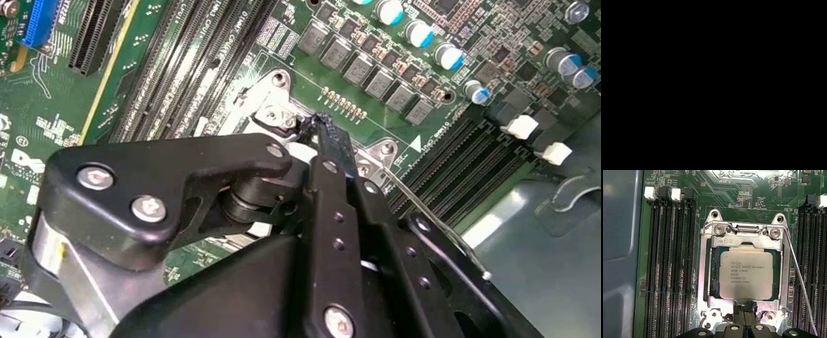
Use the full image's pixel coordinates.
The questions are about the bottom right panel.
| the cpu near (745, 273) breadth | 4.4 cm |
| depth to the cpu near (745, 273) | 15.7 cm |
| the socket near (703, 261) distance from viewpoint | 16.3 cm |
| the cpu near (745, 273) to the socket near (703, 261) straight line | 3.6 cm |
